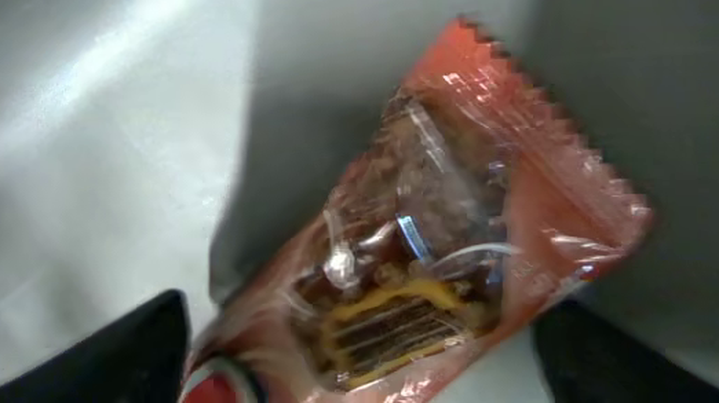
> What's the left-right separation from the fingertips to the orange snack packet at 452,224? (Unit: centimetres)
right 1.8 cm
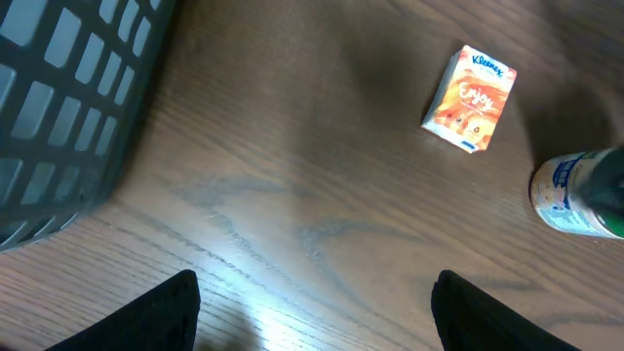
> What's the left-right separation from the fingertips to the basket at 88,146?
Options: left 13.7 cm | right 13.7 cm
left 13.7 cm
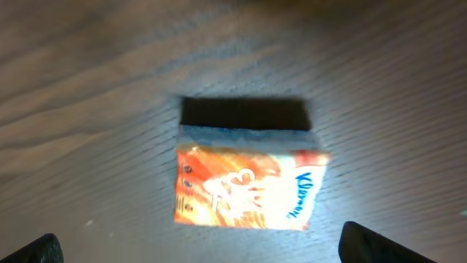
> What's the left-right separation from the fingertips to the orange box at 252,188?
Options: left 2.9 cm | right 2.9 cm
right 2.9 cm
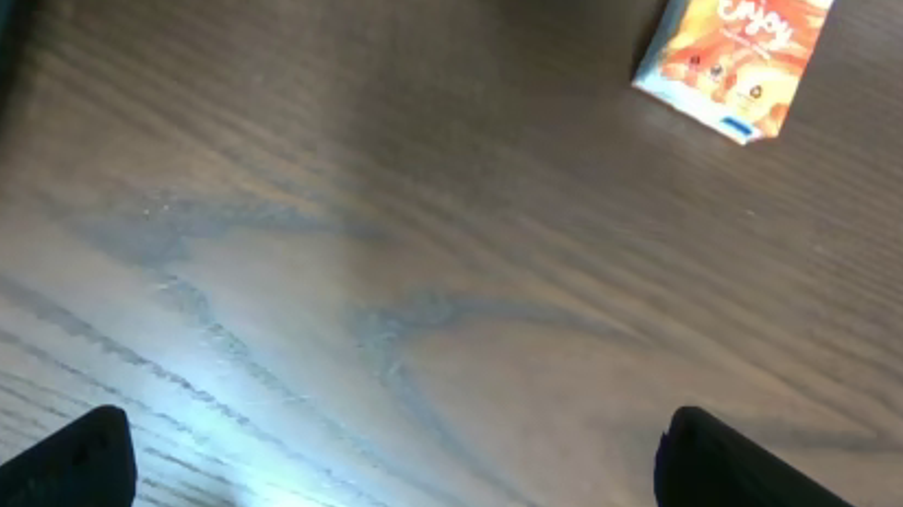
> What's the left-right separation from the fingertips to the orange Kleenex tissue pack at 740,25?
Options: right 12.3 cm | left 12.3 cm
right 12.3 cm
